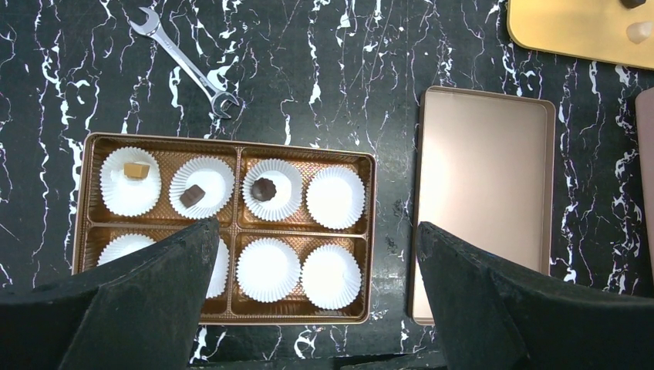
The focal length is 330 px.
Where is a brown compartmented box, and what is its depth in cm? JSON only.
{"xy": [230, 308], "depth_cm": 36.8}
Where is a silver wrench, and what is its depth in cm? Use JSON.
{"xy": [150, 30], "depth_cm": 41.2}
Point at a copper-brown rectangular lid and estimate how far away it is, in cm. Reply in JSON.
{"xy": [487, 131], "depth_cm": 47.3}
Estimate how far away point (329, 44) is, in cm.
44.6
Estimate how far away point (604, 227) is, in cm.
49.6
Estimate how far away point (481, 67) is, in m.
0.48
